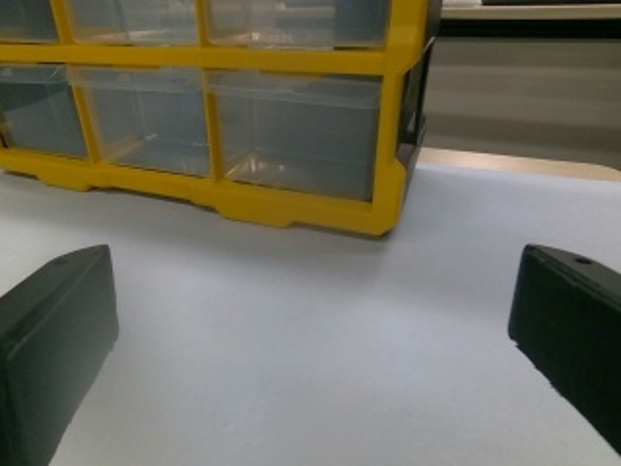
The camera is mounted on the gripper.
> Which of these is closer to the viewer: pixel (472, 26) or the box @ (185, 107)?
The box @ (185, 107)
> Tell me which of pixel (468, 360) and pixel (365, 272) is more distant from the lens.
Pixel (365, 272)
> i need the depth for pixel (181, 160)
Approximately 32.3 cm
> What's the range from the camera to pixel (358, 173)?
Approximately 28.2 cm
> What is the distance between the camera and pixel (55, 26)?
Approximately 30.1 cm
